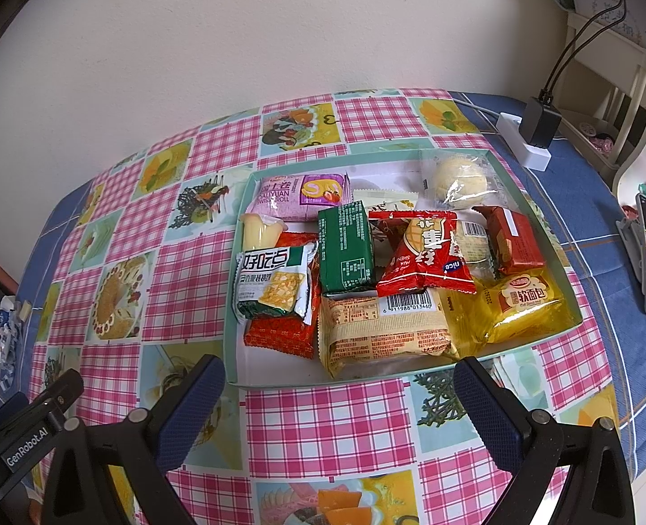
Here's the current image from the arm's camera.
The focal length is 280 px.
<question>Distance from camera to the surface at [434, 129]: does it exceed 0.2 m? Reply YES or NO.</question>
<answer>YES</answer>
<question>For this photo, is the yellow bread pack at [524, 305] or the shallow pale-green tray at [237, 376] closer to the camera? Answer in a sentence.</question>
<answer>Of the shallow pale-green tray at [237, 376] and the yellow bread pack at [524, 305], the one nearer the lens is the yellow bread pack.</answer>
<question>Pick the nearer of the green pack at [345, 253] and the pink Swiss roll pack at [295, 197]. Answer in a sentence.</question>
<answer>Of the green pack at [345, 253] and the pink Swiss roll pack at [295, 197], the camera is closer to the green pack.</answer>
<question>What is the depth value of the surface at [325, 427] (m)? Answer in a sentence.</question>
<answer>Looking through the camera, the surface at [325, 427] is about 0.173 m away.</answer>
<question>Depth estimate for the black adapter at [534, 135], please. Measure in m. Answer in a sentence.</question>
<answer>The camera depth at the black adapter at [534, 135] is 0.259 m.</answer>
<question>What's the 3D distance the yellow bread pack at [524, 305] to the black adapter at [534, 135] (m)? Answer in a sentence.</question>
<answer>A straight line from the yellow bread pack at [524, 305] to the black adapter at [534, 135] would be 0.269 m long.</answer>
